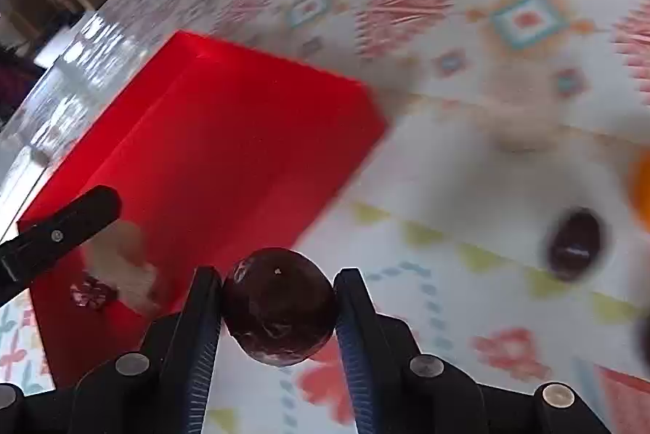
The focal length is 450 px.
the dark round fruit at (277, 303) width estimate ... 0.028 m
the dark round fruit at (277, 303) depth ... 0.104 m
